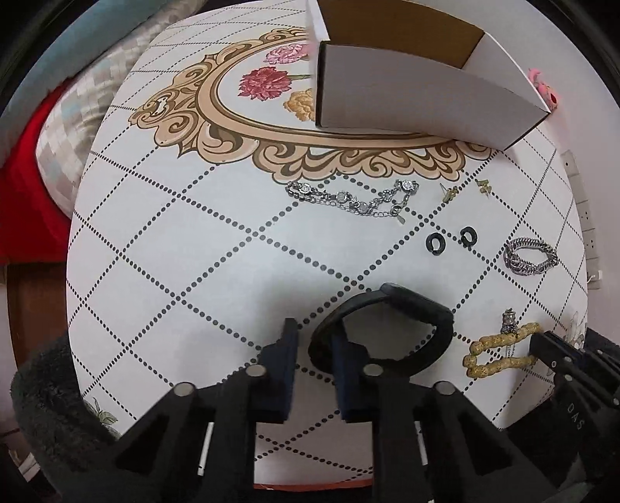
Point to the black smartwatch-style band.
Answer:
(381, 328)

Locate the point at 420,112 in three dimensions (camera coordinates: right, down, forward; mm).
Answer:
(73, -101, 124)

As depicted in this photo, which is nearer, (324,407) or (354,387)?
(354,387)

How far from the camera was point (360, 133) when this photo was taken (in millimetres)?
145

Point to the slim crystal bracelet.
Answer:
(348, 195)

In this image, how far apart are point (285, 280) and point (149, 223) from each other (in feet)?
0.337

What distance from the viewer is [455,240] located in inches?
5.40

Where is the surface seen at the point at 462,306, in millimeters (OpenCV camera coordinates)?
(99, 29, 132)

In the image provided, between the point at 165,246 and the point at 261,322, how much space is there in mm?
79

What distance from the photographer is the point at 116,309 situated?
0.125 metres

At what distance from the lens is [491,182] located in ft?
0.473

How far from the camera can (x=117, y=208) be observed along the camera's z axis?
0.134 metres

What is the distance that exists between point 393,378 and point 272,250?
3.62 inches

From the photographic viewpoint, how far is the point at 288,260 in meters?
0.133

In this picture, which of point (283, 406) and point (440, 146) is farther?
point (440, 146)

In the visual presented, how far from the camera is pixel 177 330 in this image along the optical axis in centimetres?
12.6

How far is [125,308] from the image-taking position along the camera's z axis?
0.126 m

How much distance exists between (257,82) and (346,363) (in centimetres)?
20.7
